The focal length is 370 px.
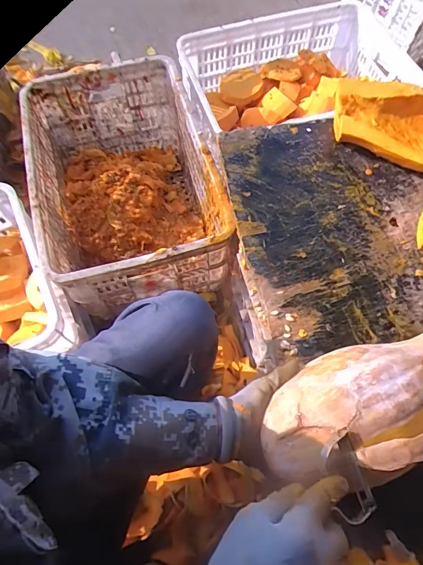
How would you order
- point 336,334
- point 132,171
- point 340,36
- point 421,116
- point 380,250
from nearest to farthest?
point 336,334 → point 380,250 → point 421,116 → point 132,171 → point 340,36

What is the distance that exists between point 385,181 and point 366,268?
0.204 m

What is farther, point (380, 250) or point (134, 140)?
point (134, 140)

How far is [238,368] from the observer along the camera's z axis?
2.505 feet

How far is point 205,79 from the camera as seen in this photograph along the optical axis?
1031 millimetres

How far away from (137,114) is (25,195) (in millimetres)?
379

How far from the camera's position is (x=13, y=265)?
804 millimetres

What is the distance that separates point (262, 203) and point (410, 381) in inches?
15.85

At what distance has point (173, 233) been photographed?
987 mm

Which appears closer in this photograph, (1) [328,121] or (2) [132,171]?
(1) [328,121]

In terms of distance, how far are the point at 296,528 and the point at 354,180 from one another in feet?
2.021

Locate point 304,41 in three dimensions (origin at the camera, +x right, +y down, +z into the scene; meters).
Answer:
(0.266, -0.686, 1.049)

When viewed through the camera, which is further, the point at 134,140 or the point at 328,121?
the point at 134,140

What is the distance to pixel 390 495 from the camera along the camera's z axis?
494mm

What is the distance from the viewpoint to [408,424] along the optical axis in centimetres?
40.4

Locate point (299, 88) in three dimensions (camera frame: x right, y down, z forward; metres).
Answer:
(0.241, -0.528, 1.000)

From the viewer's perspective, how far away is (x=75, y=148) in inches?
41.12

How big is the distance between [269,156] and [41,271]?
1.600 ft

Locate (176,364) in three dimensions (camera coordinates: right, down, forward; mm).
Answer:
(-41, 95, 429)

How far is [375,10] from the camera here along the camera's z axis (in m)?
1.233

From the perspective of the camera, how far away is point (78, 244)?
935mm

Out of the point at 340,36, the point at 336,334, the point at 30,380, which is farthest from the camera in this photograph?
the point at 340,36

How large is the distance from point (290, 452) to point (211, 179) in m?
0.512
